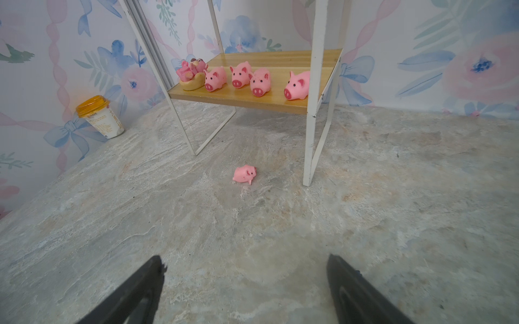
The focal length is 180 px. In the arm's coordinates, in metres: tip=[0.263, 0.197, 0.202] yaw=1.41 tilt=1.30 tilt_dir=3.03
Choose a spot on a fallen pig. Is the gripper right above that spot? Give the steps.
Fallen pig: at (245, 174)
Spot straight below the gripper: below the picture
Gap right in the picture ~ -0.038 m
Gap up in the picture ~ 0.218 m
Picture right, in the arm's axes = (cos(yaw), sin(yaw)) = (cos(1.41), sin(1.41)) = (0.160, 0.987)
Picture up, in the arm's axes = (-sin(yaw), cos(yaw)) = (-0.987, 0.160)
Move = gap right * picture right + gap up * picture up = -0.038 * (0.160, 0.987) + 0.218 * (-0.987, 0.160) = (-0.221, -0.003) m
Target = tip + move = (0.263, 0.197) + (-0.221, -0.003) = (0.042, 0.194) m
Length of the move = sqrt((-0.221)**2 + (-0.003)**2) = 0.221 m
Lined up (within 0.02 m)? 0.221 >= 0.02, so no
